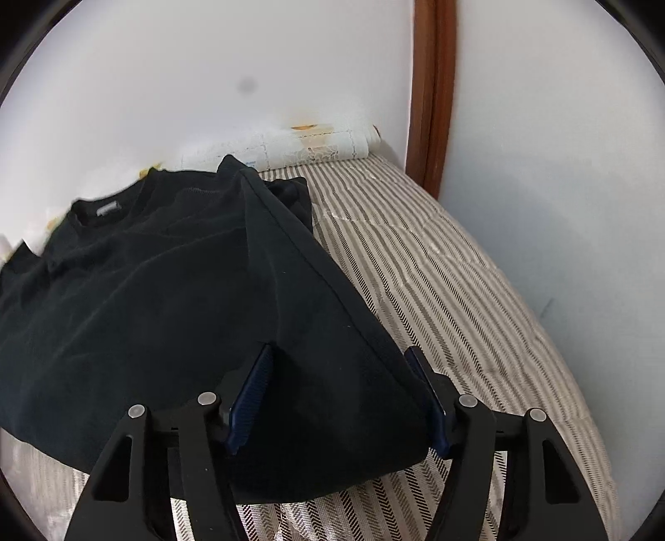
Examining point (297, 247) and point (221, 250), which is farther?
point (221, 250)

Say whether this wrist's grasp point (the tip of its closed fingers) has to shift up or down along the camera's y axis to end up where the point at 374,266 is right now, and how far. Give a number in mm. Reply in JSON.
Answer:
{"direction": "up", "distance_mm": 49}

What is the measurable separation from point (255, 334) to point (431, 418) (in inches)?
3.86

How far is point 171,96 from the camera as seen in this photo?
25.0 centimetres

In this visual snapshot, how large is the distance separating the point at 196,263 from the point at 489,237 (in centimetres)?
37.6

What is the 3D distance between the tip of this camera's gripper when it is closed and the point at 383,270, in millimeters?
81

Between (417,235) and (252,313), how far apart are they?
15.6cm

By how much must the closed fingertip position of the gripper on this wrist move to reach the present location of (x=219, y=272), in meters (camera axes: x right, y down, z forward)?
(-0.079, -0.043, 0.030)

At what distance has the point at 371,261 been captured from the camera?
7.64 inches

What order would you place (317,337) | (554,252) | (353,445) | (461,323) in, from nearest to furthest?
(353,445)
(317,337)
(461,323)
(554,252)

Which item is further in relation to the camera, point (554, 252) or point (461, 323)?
point (554, 252)

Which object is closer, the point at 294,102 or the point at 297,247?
the point at 297,247

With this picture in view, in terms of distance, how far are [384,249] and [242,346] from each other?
5.18 inches

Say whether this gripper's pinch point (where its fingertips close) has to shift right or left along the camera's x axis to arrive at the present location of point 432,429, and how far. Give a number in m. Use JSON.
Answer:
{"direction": "right", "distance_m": 0.031}

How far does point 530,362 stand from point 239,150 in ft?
1.319

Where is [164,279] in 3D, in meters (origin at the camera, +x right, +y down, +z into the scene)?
(-0.120, -0.002, 0.151)

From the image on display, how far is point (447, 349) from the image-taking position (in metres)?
0.139

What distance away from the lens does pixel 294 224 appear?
138 mm

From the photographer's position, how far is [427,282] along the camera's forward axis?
178 millimetres

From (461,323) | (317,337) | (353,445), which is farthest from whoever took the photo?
(461,323)

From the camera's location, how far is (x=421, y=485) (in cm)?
8.9

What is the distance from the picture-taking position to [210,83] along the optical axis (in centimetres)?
26.4

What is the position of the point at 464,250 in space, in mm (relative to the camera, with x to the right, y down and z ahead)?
(112, -28, 203)

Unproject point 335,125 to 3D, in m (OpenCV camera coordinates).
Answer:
(-0.001, -0.247, 0.351)

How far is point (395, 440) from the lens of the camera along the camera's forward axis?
80 millimetres

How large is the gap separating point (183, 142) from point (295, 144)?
0.615ft

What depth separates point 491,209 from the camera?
31.5 cm
